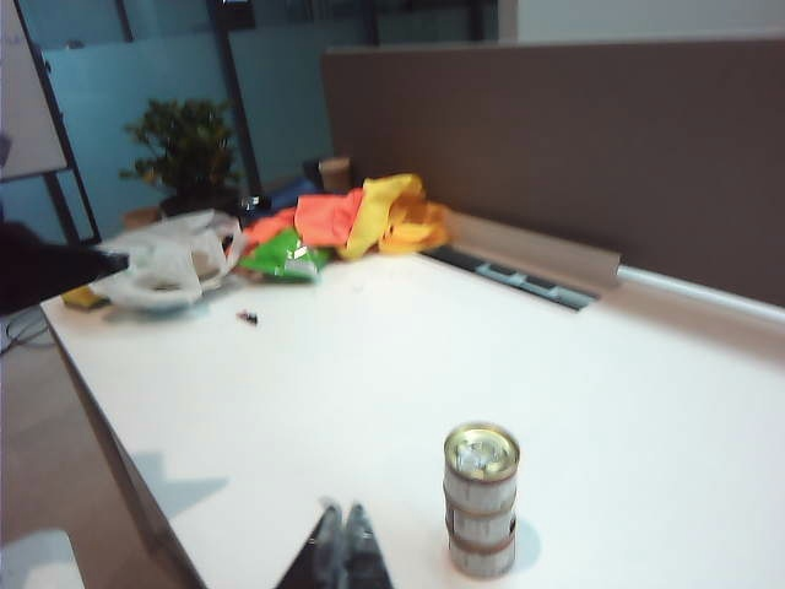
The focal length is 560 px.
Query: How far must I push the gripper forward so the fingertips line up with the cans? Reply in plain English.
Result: The forward offset of the cans from the gripper's fingertips along the gripper's axis is 19.5 cm.
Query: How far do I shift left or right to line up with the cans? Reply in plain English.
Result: To be in line with the cans, the fingertips should slide 6.2 cm right.
